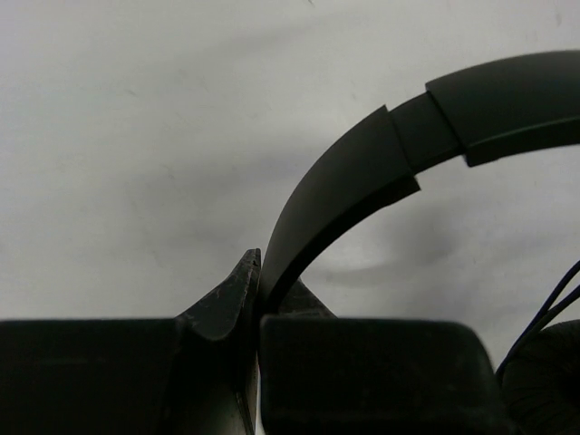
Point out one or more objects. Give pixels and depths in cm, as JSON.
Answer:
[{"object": "headband", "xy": [362, 172], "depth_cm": 6.4}]

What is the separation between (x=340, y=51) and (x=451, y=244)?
145mm

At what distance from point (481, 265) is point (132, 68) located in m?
0.27

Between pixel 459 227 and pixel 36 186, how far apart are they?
291 millimetres

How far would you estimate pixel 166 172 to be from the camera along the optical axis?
0.24 metres

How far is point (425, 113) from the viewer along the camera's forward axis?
6.1 centimetres

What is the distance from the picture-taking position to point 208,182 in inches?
9.42

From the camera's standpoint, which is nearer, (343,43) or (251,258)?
(251,258)

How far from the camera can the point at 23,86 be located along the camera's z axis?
0.23 m

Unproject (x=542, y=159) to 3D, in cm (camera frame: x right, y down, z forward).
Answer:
(16.5, -3.9, 22.4)

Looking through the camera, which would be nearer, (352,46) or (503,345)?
(352,46)

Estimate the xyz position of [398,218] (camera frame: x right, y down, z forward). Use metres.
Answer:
(0.076, -0.001, 0.236)

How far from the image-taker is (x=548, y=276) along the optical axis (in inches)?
9.33

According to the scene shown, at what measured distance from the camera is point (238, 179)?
238 millimetres

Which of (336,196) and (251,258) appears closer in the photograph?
(336,196)

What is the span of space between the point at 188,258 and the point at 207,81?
0.12 metres

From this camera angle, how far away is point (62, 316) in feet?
0.86

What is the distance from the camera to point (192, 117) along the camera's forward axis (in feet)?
0.76
